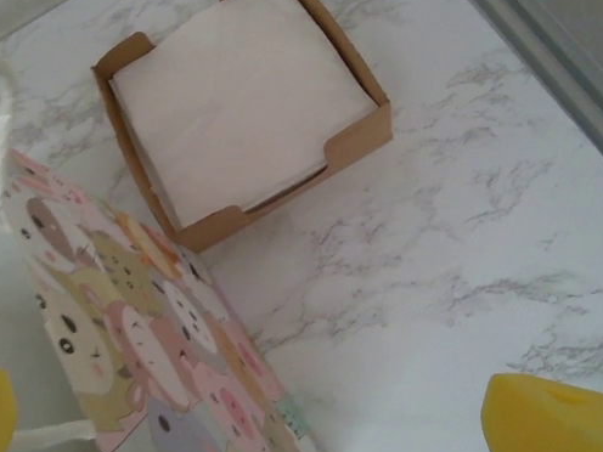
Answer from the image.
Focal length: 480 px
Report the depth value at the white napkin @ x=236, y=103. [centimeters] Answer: 43.2 cm.
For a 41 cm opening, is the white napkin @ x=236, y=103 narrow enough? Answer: Yes.
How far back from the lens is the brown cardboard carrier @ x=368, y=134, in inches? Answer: 15.3 in.
